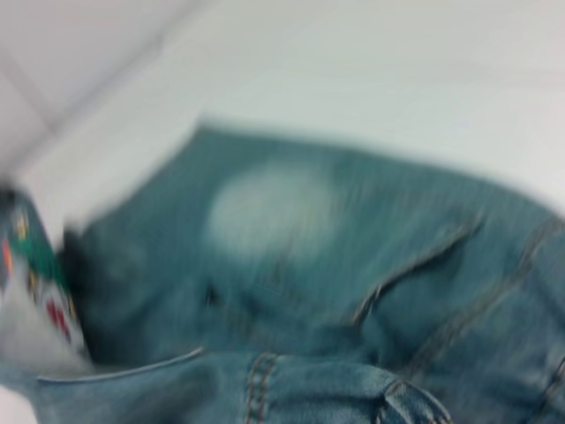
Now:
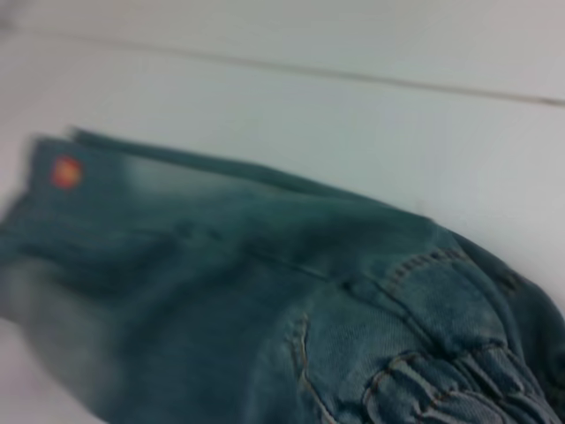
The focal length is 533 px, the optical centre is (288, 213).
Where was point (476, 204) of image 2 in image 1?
[529, 157]
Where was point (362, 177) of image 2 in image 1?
[429, 143]
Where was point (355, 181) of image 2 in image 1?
[423, 146]
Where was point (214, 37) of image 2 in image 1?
[312, 48]
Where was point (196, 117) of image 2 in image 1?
[290, 107]
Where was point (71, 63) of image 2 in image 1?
[189, 73]
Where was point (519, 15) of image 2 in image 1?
out of view
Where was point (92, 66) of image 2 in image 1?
[207, 75]
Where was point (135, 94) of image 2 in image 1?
[240, 93]
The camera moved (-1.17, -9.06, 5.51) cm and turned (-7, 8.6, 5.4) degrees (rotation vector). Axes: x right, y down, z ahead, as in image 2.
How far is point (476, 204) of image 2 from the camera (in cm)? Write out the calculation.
In image 1: (529, 157)
Lens distortion: small
Corrected for the turn = (529, 157) rotated by (7, -8.6, -5.4) degrees = (433, 77)
Disparity in y = 77 - 204 = -127 px
Pixels from centre = 77 - 213 = -136 px
Depth = (focal length * move down - pixels from centre * move ahead) / disparity = (533 * (-9.06) - (-136) * 5.51) / (-127) = (-4828.98 - (-749.36)) / (-127) = -4079.62 / (-127) = 32.1 cm
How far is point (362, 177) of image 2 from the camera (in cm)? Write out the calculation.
In image 1: (429, 143)
Lens distortion: small
Corrected for the turn = (429, 143) rotated by (7, -8.6, -5.4) degrees = (338, 69)
Disparity in y = 69 - 177 = -108 px
Pixels from centre = 69 - 213 = -144 px
Depth = (focal length * move down - pixels from centre * move ahead) / disparity = (533 * (-9.06) - (-144) * 5.51) / (-108) = (-4828.98 - (-793.44)) / (-108) = -4035.54 / (-108) = 37.4 cm
